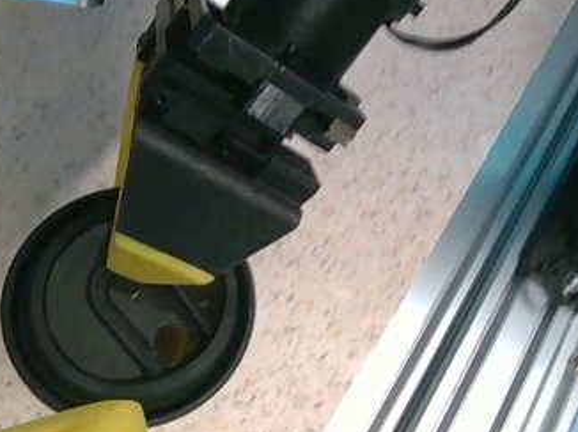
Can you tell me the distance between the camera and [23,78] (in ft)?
1.268

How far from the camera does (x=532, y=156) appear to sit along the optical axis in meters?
0.462

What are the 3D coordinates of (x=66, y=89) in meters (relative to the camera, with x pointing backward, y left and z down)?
(-0.391, 0.121, -0.070)

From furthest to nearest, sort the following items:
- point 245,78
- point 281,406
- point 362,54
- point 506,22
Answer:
point 506,22 → point 362,54 → point 281,406 → point 245,78

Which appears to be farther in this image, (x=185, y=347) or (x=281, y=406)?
(x=281, y=406)

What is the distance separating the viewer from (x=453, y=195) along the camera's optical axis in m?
0.436

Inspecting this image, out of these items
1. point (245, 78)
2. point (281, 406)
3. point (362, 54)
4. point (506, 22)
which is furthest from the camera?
point (506, 22)

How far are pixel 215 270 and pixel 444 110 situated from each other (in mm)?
273

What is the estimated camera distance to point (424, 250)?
420 mm

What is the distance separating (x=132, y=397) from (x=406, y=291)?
20.8 cm

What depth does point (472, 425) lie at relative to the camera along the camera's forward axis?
15.59 inches

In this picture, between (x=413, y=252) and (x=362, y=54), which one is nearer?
(x=413, y=252)

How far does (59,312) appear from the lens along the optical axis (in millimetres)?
244

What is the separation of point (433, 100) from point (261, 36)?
269 millimetres

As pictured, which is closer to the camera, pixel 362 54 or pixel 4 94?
pixel 4 94

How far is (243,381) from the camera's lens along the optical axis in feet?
1.220

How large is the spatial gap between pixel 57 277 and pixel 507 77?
34.8 centimetres

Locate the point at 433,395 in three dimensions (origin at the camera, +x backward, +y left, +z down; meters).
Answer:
(-0.396, -0.084, 0.104)

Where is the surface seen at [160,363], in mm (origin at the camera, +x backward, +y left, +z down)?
(-248, 44, 51)

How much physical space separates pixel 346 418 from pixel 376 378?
2.8 cm

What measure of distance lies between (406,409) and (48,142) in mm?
244

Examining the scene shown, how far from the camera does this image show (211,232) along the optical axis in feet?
0.715

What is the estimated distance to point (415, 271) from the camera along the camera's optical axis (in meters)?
0.415
